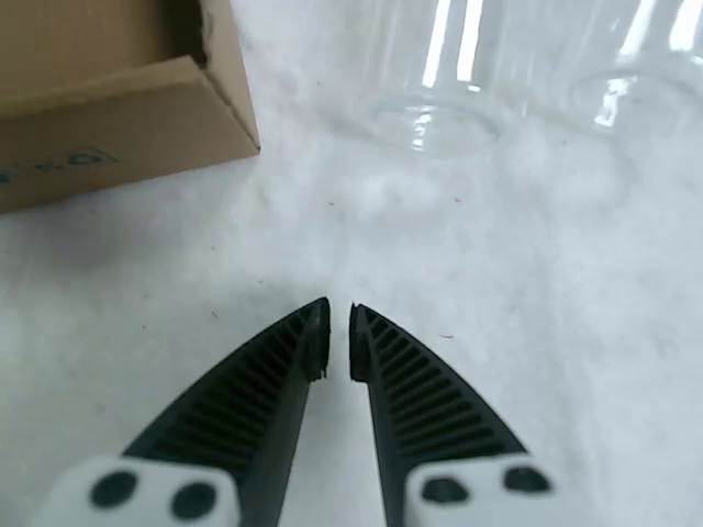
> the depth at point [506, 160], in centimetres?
19.6 cm
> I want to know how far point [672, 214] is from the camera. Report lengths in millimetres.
195 mm
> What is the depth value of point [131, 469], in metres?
0.074 m
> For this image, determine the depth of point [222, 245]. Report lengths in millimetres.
187 mm
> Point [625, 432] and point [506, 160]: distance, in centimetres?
11.1 cm
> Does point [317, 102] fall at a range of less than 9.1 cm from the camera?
no
